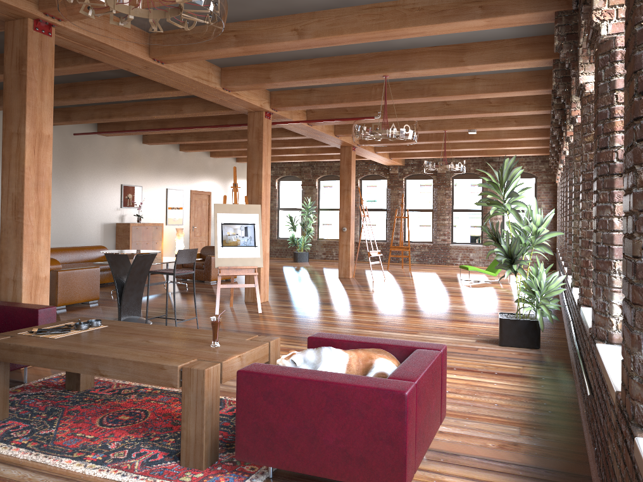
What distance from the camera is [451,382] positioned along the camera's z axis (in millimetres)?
4774

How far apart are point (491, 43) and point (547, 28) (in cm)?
62

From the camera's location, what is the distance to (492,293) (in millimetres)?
10801

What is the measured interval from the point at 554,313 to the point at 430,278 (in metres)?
5.12

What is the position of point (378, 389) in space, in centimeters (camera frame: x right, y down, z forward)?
(26, 66, 254)

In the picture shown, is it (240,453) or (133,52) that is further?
(133,52)

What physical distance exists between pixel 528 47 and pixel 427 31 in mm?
1556

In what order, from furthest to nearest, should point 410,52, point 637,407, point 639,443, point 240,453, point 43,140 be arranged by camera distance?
point 410,52 → point 43,140 → point 240,453 → point 637,407 → point 639,443

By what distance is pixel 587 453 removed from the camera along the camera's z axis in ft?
11.0

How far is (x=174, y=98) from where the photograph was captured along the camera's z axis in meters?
9.48

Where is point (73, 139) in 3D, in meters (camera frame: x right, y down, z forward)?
(-5.11, -2.09, 11.47)

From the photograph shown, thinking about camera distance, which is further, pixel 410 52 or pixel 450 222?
pixel 450 222

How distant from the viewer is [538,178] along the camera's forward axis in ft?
52.4

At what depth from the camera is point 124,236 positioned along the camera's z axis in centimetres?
1263

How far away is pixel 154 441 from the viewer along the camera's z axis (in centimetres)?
337

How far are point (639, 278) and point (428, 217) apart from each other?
1572 cm

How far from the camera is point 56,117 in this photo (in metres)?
10.5

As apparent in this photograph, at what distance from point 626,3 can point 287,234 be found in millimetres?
17327

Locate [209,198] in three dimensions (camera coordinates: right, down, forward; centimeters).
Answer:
(-325, -122, 1619)

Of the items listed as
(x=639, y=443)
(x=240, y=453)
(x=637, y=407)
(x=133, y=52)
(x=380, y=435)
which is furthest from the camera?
(x=133, y=52)

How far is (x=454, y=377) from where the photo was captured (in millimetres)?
4929

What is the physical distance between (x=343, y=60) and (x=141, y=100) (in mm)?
4489

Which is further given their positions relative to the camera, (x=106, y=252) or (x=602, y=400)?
(x=106, y=252)
